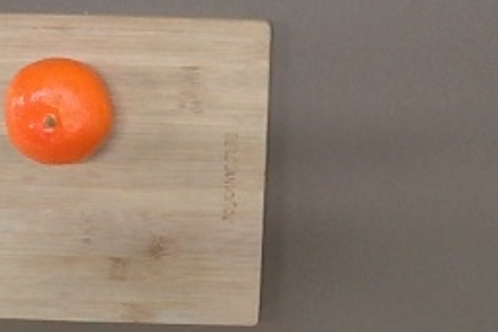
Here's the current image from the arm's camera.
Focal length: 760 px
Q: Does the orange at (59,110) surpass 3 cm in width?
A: Yes.
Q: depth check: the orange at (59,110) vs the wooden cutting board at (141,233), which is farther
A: The wooden cutting board.
